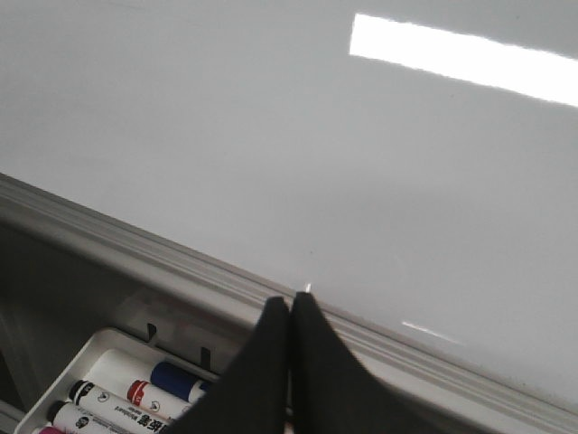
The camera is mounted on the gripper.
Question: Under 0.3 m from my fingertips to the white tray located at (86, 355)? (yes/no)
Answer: yes

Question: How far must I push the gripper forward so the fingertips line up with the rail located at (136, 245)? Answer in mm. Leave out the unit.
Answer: 79

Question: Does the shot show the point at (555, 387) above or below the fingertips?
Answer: below

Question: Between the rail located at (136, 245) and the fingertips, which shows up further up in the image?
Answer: the rail located at (136, 245)

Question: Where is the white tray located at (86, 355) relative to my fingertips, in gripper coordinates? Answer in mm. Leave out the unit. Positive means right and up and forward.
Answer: [-133, -120, 141]

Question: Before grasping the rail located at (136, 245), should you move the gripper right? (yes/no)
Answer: no

